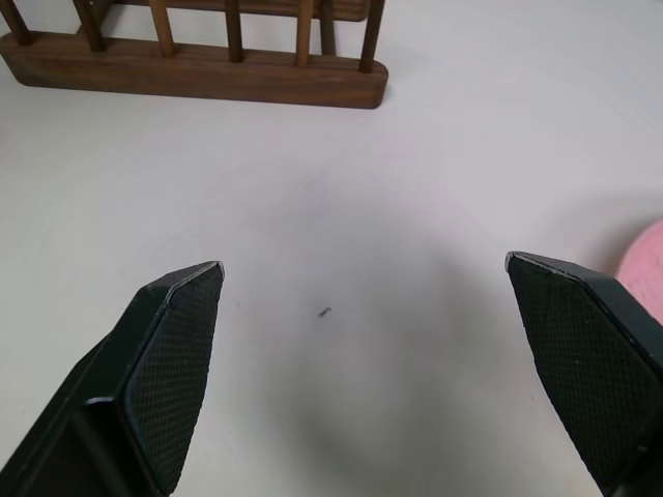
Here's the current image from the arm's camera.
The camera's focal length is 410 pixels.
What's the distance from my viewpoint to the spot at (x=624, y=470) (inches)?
2.5

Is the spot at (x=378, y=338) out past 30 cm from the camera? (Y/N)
N.

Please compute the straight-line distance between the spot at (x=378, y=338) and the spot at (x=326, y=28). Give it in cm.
21.2

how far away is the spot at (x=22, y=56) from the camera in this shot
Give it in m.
0.214

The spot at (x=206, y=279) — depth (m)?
0.090

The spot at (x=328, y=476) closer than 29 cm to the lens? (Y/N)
Y.

